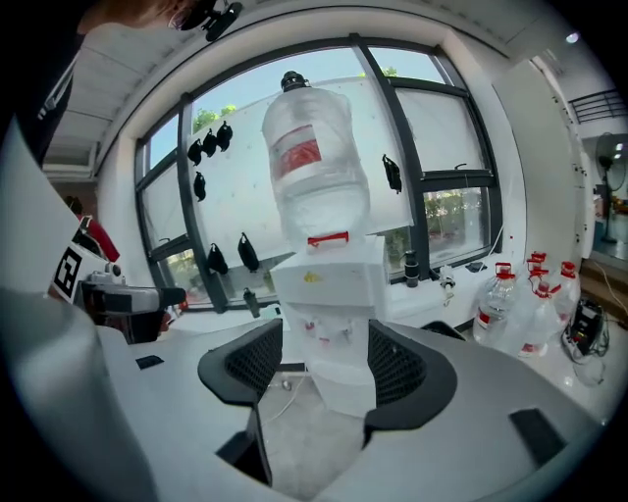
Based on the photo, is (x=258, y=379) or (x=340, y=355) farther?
(x=340, y=355)

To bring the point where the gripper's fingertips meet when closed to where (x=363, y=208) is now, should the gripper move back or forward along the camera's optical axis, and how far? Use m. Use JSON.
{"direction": "forward", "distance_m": 0.247}

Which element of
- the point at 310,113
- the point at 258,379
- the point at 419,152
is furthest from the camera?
the point at 419,152

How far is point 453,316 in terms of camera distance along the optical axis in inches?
28.11

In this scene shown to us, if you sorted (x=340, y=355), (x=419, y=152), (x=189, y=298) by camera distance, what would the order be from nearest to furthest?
(x=340, y=355)
(x=419, y=152)
(x=189, y=298)

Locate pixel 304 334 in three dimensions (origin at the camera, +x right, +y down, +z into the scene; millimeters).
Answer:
(-53, 276, 444)

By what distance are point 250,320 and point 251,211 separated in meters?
0.79

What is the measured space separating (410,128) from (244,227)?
1399 mm

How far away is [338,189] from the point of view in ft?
1.05

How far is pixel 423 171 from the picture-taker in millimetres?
824

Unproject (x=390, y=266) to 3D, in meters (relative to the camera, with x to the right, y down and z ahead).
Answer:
(0.508, 0.118, 1.034)

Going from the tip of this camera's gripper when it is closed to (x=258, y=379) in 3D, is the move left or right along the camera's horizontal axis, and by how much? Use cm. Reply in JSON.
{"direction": "left", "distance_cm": 2.6}

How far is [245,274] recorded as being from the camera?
3.659ft

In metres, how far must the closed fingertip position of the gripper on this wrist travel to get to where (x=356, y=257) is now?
0.22

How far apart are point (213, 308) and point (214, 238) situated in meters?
0.64

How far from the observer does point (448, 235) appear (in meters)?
0.97

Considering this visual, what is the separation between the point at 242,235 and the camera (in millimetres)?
1040

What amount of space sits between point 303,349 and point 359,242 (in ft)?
1.32

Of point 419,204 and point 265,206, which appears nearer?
point 419,204

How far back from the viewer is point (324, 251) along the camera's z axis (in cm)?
37.3

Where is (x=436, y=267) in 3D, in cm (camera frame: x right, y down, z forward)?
(86.2, 12.8, 94.9)

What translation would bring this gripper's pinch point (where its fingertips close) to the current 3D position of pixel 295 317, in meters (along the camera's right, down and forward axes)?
(-0.069, 0.151, 0.319)

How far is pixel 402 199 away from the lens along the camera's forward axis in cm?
91.8

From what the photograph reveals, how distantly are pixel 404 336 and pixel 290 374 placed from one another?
112.6 cm

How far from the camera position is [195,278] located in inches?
46.18

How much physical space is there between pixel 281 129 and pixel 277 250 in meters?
0.83

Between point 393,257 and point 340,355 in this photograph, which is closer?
point 340,355
